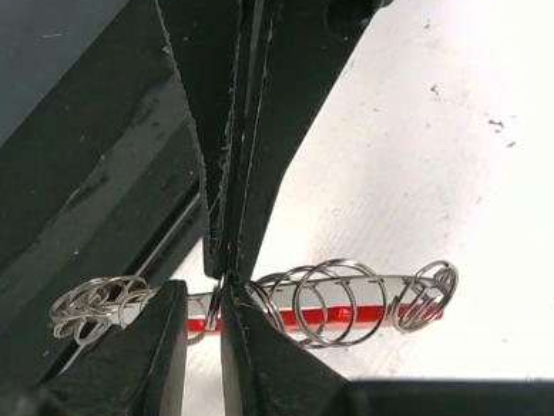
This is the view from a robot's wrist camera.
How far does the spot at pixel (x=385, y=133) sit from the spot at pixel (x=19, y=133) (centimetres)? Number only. 24.6
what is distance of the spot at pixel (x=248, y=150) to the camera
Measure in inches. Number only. 4.7
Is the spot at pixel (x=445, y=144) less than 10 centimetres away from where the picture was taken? no
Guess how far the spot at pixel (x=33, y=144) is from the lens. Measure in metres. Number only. 0.370
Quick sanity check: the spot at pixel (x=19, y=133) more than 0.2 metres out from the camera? yes
